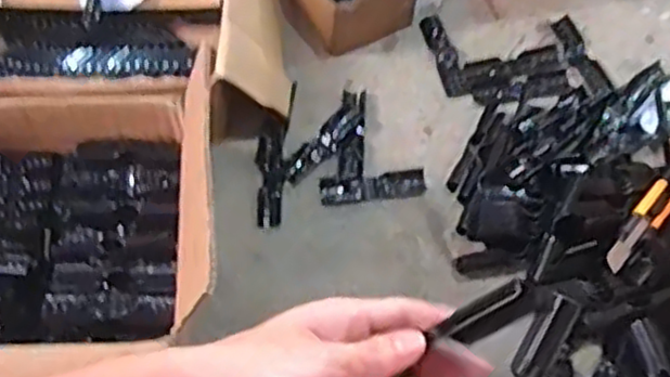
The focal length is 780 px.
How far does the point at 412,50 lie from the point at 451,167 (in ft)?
0.61

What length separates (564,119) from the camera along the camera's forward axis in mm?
1018

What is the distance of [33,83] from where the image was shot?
2.879 ft

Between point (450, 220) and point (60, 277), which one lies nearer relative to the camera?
point (60, 277)

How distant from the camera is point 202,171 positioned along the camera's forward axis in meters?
0.70

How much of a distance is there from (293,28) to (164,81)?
0.896 feet

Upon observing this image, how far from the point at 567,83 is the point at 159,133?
0.53 meters

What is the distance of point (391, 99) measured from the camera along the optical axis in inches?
41.00

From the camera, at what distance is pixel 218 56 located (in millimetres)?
905

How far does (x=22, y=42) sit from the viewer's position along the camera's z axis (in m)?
0.96

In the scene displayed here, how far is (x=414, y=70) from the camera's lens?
3.484 ft

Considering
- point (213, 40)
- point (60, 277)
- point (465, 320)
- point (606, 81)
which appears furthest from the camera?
point (606, 81)

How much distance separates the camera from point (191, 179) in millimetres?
733

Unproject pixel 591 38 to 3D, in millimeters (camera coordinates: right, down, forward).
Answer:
(343, -203, 1101)

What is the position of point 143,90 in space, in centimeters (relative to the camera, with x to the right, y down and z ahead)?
(-22.0, -11.3, 87.7)

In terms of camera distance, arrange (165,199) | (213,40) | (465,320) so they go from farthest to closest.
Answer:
1. (213,40)
2. (165,199)
3. (465,320)

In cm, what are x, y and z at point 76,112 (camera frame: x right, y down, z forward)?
(-30.1, -8.9, 88.0)

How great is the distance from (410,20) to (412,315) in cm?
69.6

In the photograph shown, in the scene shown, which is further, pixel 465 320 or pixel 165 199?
pixel 165 199

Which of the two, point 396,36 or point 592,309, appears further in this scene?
point 396,36

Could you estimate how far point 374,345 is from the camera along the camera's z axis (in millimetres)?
435

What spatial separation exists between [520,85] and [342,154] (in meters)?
0.26

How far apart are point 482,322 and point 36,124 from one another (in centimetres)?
65.0
